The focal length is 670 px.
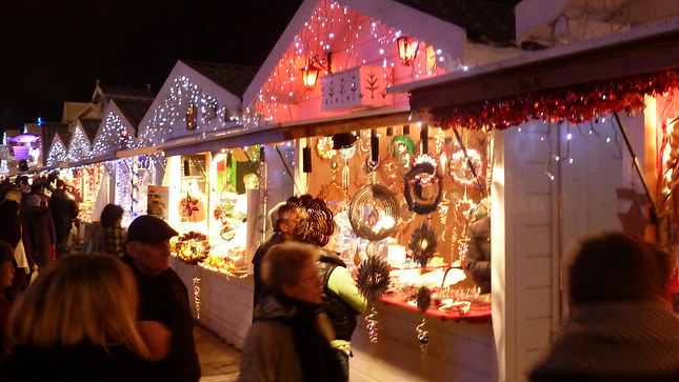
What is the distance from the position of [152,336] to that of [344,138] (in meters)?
4.99

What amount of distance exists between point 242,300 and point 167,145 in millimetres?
3040

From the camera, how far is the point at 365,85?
691 centimetres

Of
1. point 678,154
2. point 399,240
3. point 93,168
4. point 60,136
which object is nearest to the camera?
point 678,154

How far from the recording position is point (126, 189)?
16.2 m

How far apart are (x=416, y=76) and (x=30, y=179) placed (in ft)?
126

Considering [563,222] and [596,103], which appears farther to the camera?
[563,222]

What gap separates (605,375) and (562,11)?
3.47 meters

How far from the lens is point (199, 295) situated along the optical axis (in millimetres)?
10722

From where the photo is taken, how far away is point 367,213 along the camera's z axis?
7558 millimetres

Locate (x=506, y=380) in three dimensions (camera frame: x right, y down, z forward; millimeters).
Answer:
(1183, 1333, 4867)

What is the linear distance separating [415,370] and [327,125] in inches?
91.3

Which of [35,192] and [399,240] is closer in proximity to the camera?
[399,240]

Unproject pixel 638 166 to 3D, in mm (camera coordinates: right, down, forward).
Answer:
(2021, -166, 4573)

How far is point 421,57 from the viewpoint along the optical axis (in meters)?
6.22

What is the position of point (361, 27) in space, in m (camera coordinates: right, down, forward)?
(0.24, -1.77, 7.23)

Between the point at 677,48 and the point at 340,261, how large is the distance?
231 cm

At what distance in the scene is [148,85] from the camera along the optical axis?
35817mm

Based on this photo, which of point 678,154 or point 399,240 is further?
point 399,240

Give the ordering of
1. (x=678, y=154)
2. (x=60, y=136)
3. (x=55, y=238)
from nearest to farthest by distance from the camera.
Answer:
(x=678, y=154), (x=55, y=238), (x=60, y=136)

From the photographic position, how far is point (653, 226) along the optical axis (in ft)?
15.7

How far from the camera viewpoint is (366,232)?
7.52m

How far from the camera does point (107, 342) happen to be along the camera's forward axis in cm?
206
